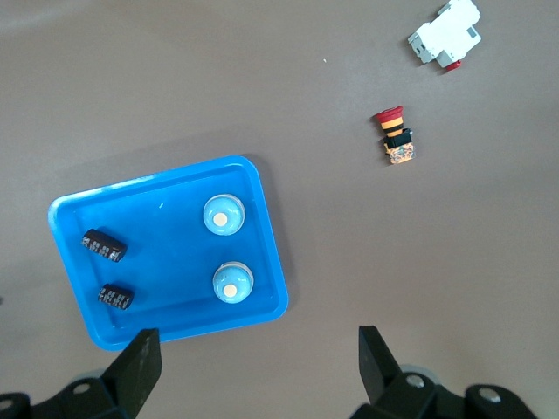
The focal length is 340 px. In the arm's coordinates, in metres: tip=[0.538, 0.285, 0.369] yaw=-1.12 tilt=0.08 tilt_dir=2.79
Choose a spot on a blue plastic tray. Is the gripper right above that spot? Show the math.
Blue plastic tray: pixel (152, 213)
Where the gripper would land: (286, 208)
Error right in the image: about -0.212 m
Error up in the image: about -0.006 m
Image right, in the arm's axes = (cos(yaw), sin(yaw)) = (cos(-1.12), sin(-1.12)) = (0.436, -0.900)
Image up, in the arm's axes = (-sin(yaw), cos(yaw)) = (0.900, 0.436)
Move = error right * image right + error up * image up = -0.212 * (0.436, -0.900) + (-0.006) * (0.900, 0.436) = (-0.098, 0.188) m
Target = tip + move = (0.538, 0.285) + (-0.098, 0.188) = (0.440, 0.473) m
Length of the move = sqrt((-0.098)^2 + 0.188^2) = 0.212 m
Lined up (within 0.02 m)? 0.212 >= 0.02, so no
